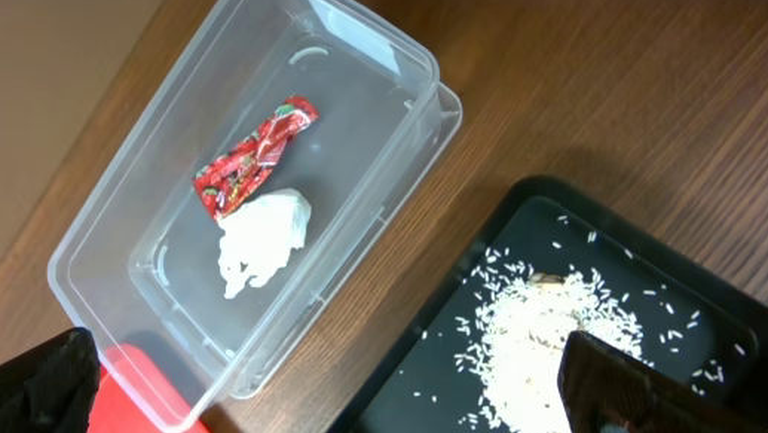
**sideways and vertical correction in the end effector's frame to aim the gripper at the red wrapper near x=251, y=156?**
7.1 centimeters left and 9.4 centimeters down

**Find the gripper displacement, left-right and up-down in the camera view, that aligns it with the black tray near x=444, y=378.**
8.7 centimeters right and 22.0 centimeters down

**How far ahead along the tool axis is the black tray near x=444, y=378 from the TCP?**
19.6 centimeters

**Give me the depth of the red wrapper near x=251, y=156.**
43.5 centimeters

